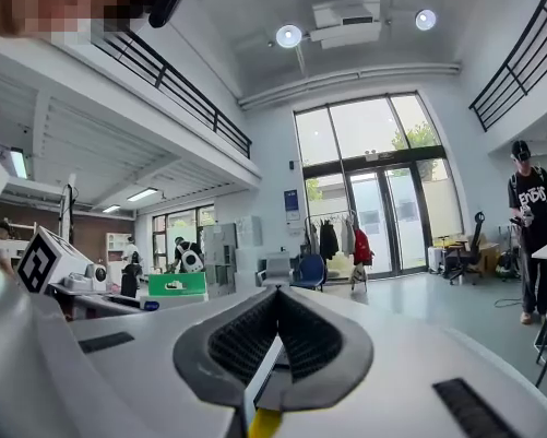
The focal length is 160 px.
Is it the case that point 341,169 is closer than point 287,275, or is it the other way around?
point 287,275

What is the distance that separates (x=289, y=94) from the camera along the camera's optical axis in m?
3.639

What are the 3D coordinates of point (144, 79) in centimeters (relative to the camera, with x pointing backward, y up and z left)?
(-140.9, 180.6, 173.6)

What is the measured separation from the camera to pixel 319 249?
10.693ft

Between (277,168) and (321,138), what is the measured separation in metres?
1.416

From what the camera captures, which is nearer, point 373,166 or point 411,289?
point 411,289

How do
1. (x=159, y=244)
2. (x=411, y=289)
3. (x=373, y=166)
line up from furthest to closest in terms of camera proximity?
(x=159, y=244) > (x=373, y=166) > (x=411, y=289)

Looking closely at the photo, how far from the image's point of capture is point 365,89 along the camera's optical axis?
10.498 ft

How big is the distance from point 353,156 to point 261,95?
9.575 ft

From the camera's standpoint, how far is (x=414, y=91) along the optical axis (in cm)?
294.8

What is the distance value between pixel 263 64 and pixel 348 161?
3.611m

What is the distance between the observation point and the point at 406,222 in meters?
3.063

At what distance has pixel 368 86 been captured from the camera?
3159mm

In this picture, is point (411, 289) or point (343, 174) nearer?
point (411, 289)

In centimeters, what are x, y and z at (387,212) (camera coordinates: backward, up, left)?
(-323.1, 11.2, -253.1)

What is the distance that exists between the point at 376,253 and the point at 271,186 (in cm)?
285.7

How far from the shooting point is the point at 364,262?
112.95 inches

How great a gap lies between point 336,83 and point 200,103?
135.69 inches

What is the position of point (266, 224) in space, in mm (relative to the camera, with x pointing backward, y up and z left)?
(-3794, -129, 152)

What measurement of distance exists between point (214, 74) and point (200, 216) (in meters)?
3.967

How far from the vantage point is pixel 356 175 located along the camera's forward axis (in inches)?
138.53

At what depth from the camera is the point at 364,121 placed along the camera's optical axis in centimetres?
348.6

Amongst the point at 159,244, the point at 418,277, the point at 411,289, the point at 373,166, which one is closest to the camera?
the point at 411,289
